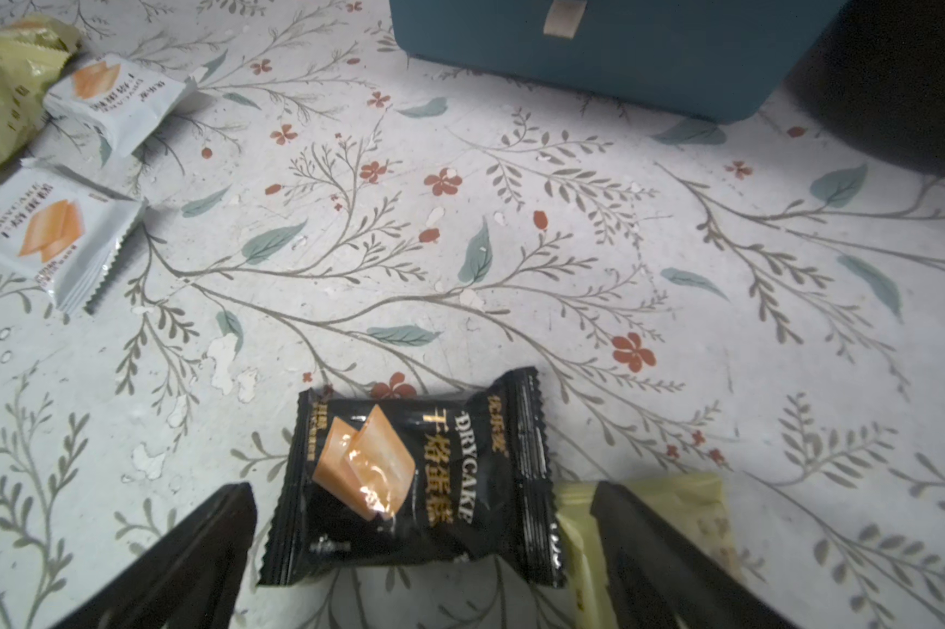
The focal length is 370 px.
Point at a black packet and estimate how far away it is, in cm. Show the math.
Location: (401, 465)
Edge pixels: (284, 476), (550, 477)
Size in the image = √((550 - 284)² + (477 - 476)²) = 266 px
Actual size ≈ 8.3 cm
Distance = focal length × actual size / size in the image = 370 × 8.3 / 266 = 11.5 cm
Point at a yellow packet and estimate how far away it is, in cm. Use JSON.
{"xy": [702, 494], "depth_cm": 10.4}
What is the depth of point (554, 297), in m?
0.148
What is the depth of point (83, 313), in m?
0.162
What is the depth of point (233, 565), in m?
0.092
